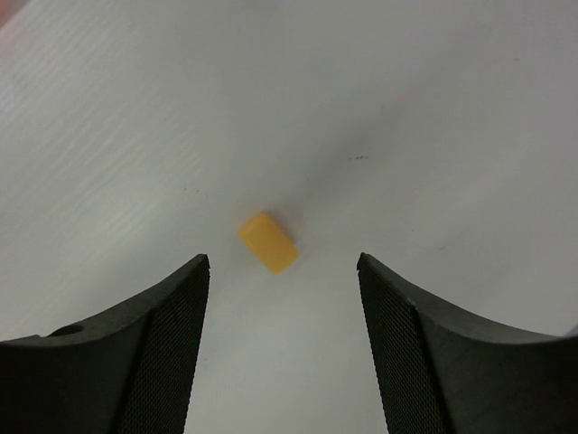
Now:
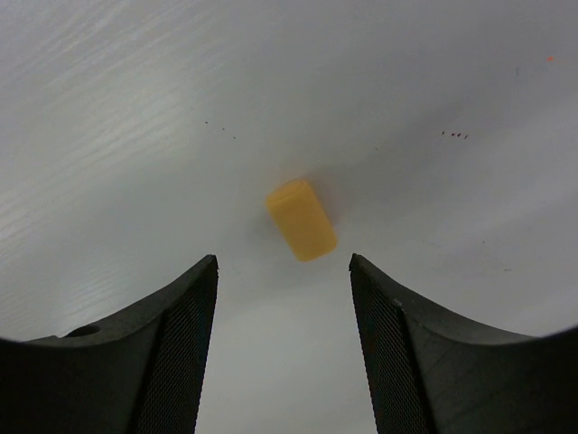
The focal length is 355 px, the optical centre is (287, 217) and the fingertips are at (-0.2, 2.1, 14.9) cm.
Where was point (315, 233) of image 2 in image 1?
[278, 249]
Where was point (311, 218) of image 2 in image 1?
[273, 238]
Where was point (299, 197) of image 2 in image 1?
[262, 225]
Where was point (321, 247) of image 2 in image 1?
[284, 259]
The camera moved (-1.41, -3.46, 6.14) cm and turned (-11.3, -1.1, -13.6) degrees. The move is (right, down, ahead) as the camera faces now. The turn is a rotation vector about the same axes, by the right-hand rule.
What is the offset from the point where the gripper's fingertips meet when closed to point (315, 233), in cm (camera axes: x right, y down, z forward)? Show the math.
In image 1: (278, 249)
Lens distortion: small
Corrected for the turn = (278, 249) rotated by (11.3, 1.1, 13.6) degrees = (286, 177)
Parallax in y = 177 - 233 = -56 px
Pixels from centre = 177 - 217 = -40 px
Depth = (focal length * move down - pixels from centre * move ahead) / parallax = (355 * (-3.46) - (-40) * 6.14) / (-56) = (-1228.3 - (-245.6)) / (-56) = -982.7 / (-56) = 17.5 cm
Right of the camera = (x - centre x) * depth / focal length = (315 - 287) * 17.5 / 355 = 1.4 cm
Down from the camera = (y - centre y) * depth / focal length = (233 - 217) * 17.5 / 355 = 0.8 cm
Offset = (right, down, depth) - fingertips = (1.4, 0.8, 17.5) - (-0.2, 2.1, 14.9) = (1.6, -1.3, 2.6) cm
Would closing now pinch that exact spot? no
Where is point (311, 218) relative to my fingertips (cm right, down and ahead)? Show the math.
In image 1: (273, 238)
Lens distortion: small
Corrected for the turn = (273, 238) rotated by (11.3, 1.1, 13.6) degrees = (283, 165)
Parallax in y = 165 - 218 = -53 px
Pixels from centre = 165 - 217 = -52 px
Depth = (focal length * move down - pixels from centre * move ahead) / parallax = (355 * (-3.46) - (-52) * 6.14) / (-53) = (-1228.3 - (-319.28)) / (-53) = -909.02 / (-53) = 17.2 cm
Right of the camera = (x - centre x) * depth / focal length = (311 - 287) * 17.2 / 355 = 1.2 cm
Down from the camera = (y - centre y) * depth / focal length = (218 - 217) * 17.2 / 355 = 0.0 cm
Offset = (right, down, depth) - fingertips = (1.2, 0.0, 17.2) - (-0.2, 2.1, 14.9) = (1.4, -2.1, 2.3) cm
Would closing now pinch that exact spot? no
